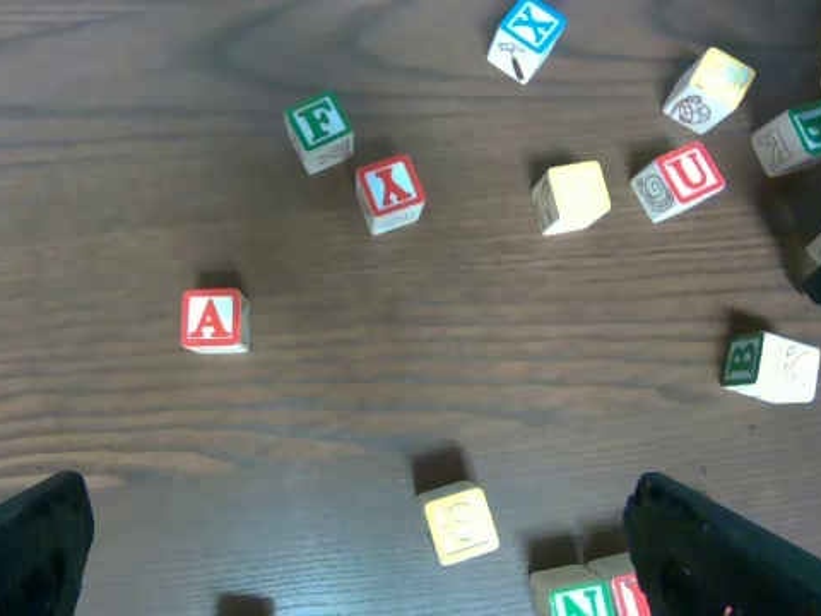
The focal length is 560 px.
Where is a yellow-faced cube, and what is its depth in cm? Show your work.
Location: (457, 521)
Edge pixels: (428, 531), (490, 511)
Size in pixels = √((490 − 428)² + (531 − 511)²) = 65 px
Actual size ≈ 3.2 cm
Distance from the camera = focal length × actual size / size in pixels = 560 × 3.2 / 65 = 27.6 cm
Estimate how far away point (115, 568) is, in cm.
29.0
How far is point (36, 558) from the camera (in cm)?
8.1
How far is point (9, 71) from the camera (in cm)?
34.4
